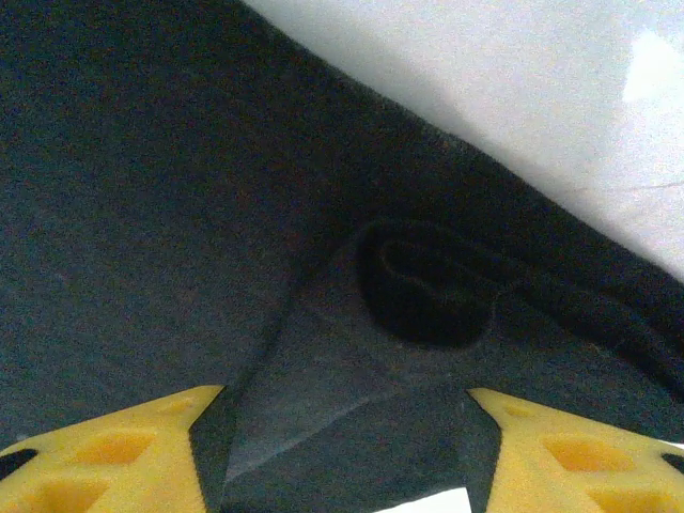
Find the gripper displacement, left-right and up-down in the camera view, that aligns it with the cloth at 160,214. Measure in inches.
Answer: 1.7 inches to the left, 1.4 inches up
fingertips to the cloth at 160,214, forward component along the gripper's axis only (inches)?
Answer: 0.9 inches
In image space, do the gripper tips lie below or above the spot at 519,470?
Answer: above
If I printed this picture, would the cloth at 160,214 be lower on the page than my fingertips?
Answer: no
